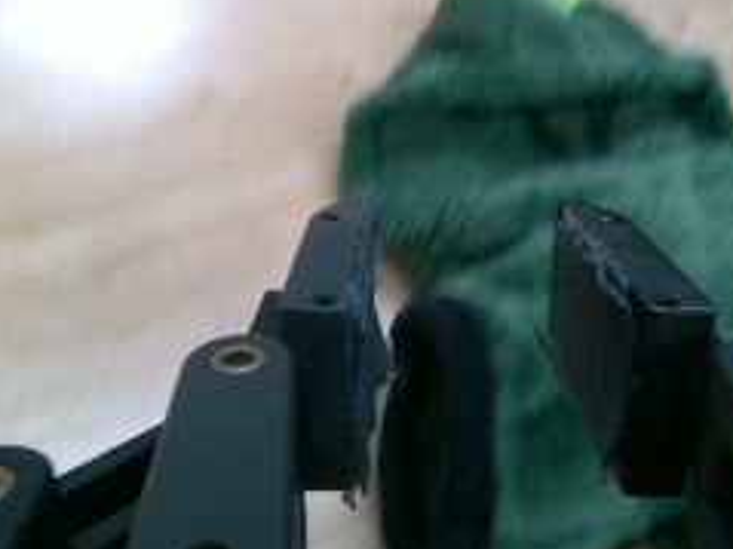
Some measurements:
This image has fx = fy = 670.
[request] How much is the distance from the green garment @ 670,231 to the spot at 191,154, in mm? Number only.
[reply] 119
[request] what depth is the green garment @ 670,231 at
Measure in mm. Number only.
[reply] 157
[request] Is it the case that the spot at 253,10 is closer to the camera than the spot at 69,253? Yes or no?
[reply] No.
[request] What is the Euclidean distance between the spot at 231,237 and the spot at 430,437, in mm? Number only.
[reply] 67
[request] how far apart the spot at 452,219 and the spot at 253,10
Measure in mm. Number only.
[reply] 99
[request] Could you tell me how far apart the spot at 69,253 and the spot at 409,532 really are, in mm? Number only.
[reply] 92
